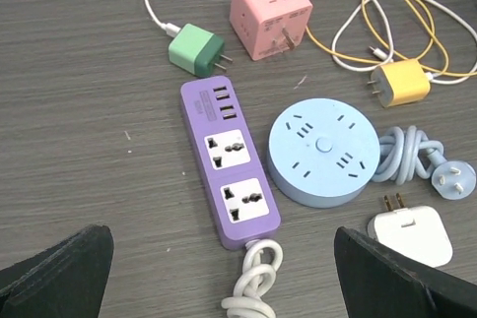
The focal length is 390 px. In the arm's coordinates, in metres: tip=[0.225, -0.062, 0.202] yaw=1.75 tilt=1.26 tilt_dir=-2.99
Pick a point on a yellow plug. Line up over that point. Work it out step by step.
Yellow plug: at (400, 82)
Where the gripper would land: (210, 293)
Offset right in the picture ≈ 0.186 m
Offset up in the picture ≈ 0.200 m
Picture right, in the arm's axes = (cos(yaw), sin(yaw)) = (cos(1.75), sin(1.75)) = (-0.178, 0.984)
Picture up, in the arm's axes = (-sin(yaw), cos(yaw)) = (-0.984, -0.178)
Move = offset right × picture right + offset up × picture up = 0.186 × (-0.178, 0.984) + 0.200 × (-0.984, -0.178) = (-0.230, 0.147) m
Goal = tip + move = (0.225, -0.062) + (-0.230, 0.147) = (-0.005, 0.085) m
Distance to move = √((-0.230)² + 0.147²) = 0.273 m
Already lined up (within 0.02 m)? 0.273 ≥ 0.02, so no
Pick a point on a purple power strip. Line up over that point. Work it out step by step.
Purple power strip: at (240, 197)
Where the gripper would land: (210, 293)
Offset right in the picture ≈ 0.022 m
Offset up in the picture ≈ 0.073 m
Picture right, in the arm's axes = (cos(yaw), sin(yaw)) = (cos(1.75), sin(1.75)) = (-0.178, 0.984)
Picture up, in the arm's axes = (-sin(yaw), cos(yaw)) = (-0.984, -0.178)
Move = offset right × picture right + offset up × picture up = 0.022 × (-0.178, 0.984) + 0.073 × (-0.984, -0.178) = (-0.076, 0.009) m
Goal = tip + move = (0.225, -0.062) + (-0.076, 0.009) = (0.149, -0.053) m
Distance to move = √((-0.076)² + 0.009²) = 0.077 m
Already lined up (within 0.02 m)? 0.077 ≥ 0.02, so no
